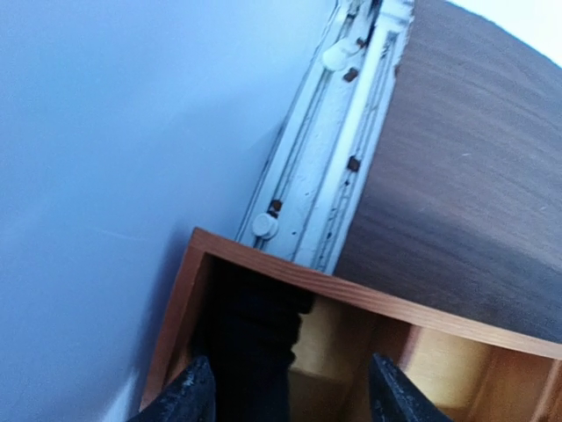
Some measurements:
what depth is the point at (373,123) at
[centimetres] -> Estimated at 17.2 centimetres.
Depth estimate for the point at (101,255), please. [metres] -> Roughly 0.067 metres.
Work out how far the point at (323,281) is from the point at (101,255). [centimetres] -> Roughly 6.9 centimetres.
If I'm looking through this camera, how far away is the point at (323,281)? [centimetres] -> Maybe 9.7 centimetres.
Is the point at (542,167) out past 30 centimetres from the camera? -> no
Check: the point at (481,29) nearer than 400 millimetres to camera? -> yes
